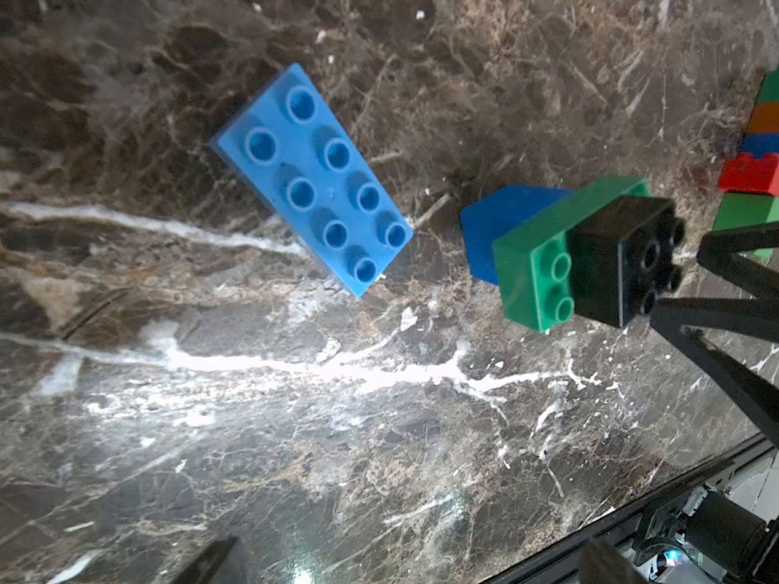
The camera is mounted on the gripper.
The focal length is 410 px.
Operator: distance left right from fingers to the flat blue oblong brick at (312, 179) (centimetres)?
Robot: Left by 3.0 centimeters
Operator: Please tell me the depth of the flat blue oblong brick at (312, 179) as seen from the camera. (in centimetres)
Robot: 12.9 centimeters
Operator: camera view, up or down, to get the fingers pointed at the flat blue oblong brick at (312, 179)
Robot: Up
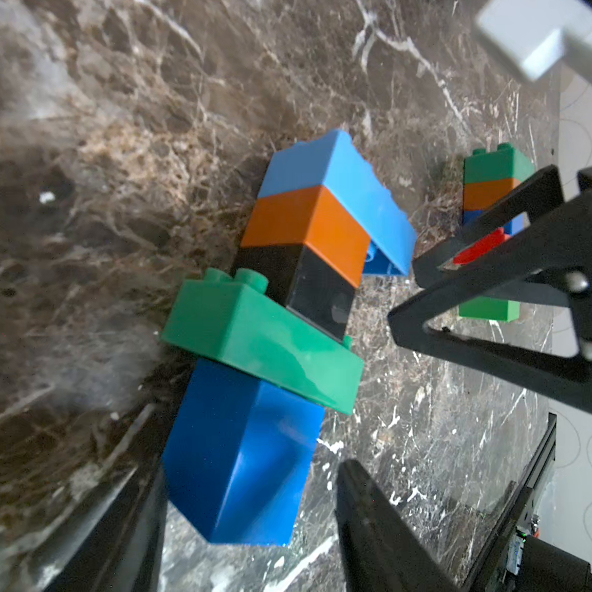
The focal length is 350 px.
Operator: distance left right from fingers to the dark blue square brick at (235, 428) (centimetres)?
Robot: Left by 0.4 centimeters
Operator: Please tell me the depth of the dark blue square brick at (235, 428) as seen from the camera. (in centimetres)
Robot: 9.2 centimeters
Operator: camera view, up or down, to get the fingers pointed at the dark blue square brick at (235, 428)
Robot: Up
